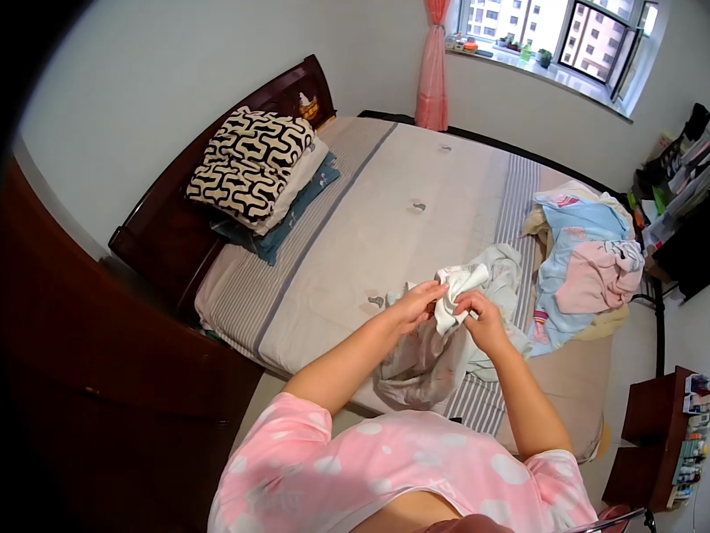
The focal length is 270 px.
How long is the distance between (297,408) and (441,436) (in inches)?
8.13

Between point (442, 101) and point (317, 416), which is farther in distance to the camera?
point (442, 101)

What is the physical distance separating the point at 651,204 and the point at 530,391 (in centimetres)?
254.2

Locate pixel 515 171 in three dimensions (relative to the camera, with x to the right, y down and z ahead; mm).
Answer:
(1031, -648, 1499)

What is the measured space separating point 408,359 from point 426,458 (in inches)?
17.63

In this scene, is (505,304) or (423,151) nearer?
(505,304)

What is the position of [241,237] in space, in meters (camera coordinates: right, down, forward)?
(-0.635, -0.160, 1.420)

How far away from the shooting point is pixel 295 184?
50.19 inches

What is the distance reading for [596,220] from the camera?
0.837 m

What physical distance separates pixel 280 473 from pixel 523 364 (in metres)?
0.393

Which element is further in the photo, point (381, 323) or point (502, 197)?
point (502, 197)

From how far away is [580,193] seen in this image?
98.6cm

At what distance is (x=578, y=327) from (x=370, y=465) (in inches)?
45.96

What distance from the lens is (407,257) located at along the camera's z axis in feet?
4.262

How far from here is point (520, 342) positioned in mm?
917

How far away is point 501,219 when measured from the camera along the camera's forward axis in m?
1.305

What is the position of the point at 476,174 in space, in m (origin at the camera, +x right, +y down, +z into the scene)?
(0.735, -0.584, 1.504)

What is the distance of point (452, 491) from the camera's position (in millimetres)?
199

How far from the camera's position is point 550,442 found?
0.931 feet

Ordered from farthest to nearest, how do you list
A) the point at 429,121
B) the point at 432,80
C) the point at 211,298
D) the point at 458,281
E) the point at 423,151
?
the point at 429,121
the point at 432,80
the point at 423,151
the point at 211,298
the point at 458,281

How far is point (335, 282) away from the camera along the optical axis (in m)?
1.288

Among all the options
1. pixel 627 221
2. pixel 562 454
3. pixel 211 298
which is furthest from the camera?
pixel 211 298

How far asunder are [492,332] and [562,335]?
0.844 m
